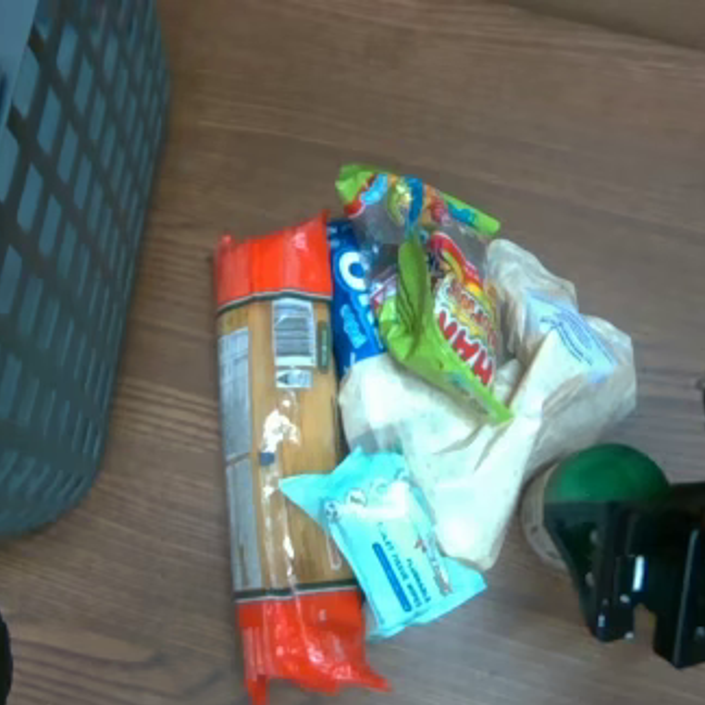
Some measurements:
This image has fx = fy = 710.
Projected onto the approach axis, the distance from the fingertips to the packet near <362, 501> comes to 25.6 centimeters.
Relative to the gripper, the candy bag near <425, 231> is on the right.
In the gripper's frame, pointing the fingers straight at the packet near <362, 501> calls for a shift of 0.5 centimeters to the left and 15.5 centimeters down.
